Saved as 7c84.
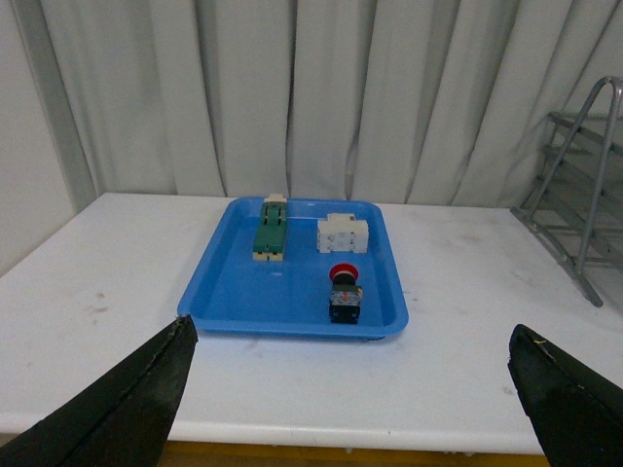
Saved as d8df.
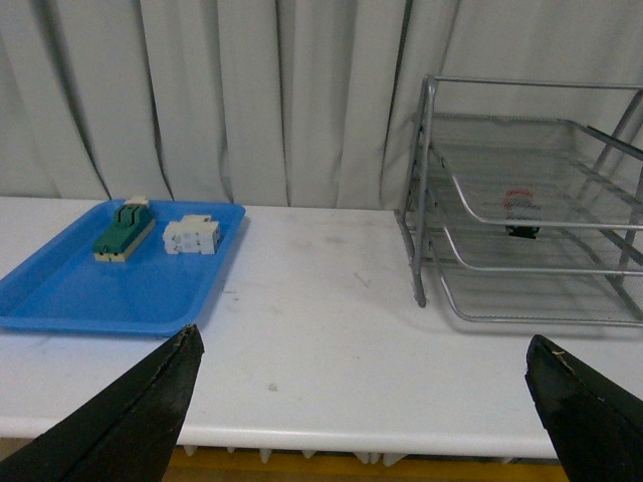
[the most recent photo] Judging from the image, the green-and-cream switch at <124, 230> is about 0.118 metres long.
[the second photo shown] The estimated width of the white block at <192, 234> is 0.083 metres.
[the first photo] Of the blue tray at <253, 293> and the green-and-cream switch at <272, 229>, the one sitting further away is the green-and-cream switch.
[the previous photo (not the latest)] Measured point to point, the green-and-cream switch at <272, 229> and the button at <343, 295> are 0.187 metres apart.
